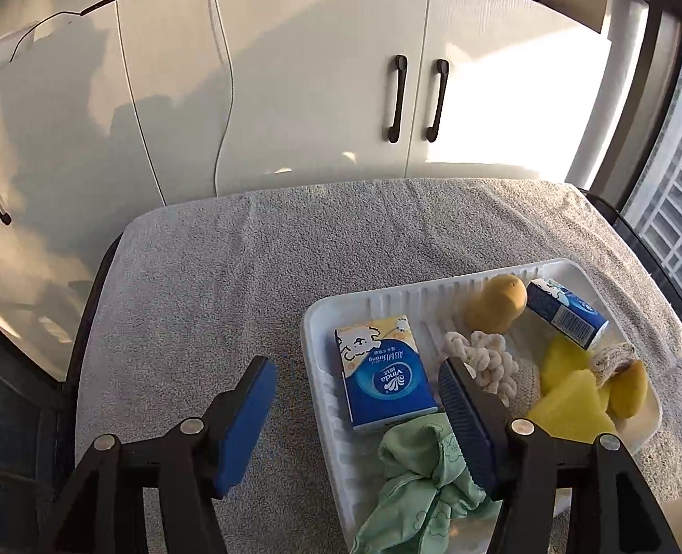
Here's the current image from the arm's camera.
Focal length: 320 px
Tell me the distance from the viewpoint to the grey towel at pixel (203, 313). Answer in millimetres. A rough figure will do. Spell it out. two hundred fifty-seven millimetres
Which is more close to camera, pixel (606, 131) or the green cloth at pixel (410, 493)? the green cloth at pixel (410, 493)
Please tell me the depth of the white tray at pixel (316, 324) as seen from the camera. Answer in millimetres. A rough figure will do. Spell it out. two hundred twenty-one millimetres
distance from camera to pixel (319, 553)? Answer in millimetres. A rough figure will do. Spell it out. one hundred forty millimetres
Estimate the real-world distance between the grey towel at pixel (203, 313) and pixel (159, 341). Answer in millimetres. A rough figure will do. Spell it out. forty-six millimetres
i need the depth for pixel (341, 103)
Answer in millimetres. A rough figure will do. Spell it out. three hundred eighty-two millimetres
quick q: pixel (424, 337) under 400 millimetres from the cam? yes
